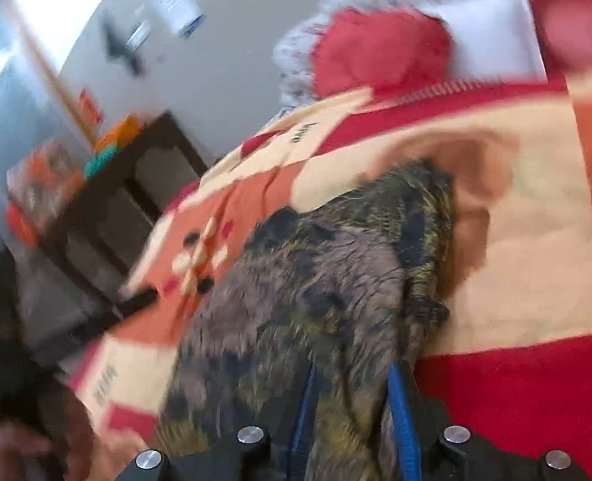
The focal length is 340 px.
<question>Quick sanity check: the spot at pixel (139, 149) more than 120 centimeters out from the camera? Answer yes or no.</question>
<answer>Yes.</answer>
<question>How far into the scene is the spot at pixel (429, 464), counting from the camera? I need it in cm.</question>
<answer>Close to 6.0 centimeters.</answer>
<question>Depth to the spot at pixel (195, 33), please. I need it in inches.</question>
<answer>Depth: 54.2 inches.</answer>
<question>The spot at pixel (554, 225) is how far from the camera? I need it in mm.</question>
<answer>It's about 187 millimeters away.</answer>
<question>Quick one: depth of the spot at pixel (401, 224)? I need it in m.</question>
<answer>0.257 meters.</answer>
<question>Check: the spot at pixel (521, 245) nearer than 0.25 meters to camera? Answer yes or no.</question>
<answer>Yes.</answer>
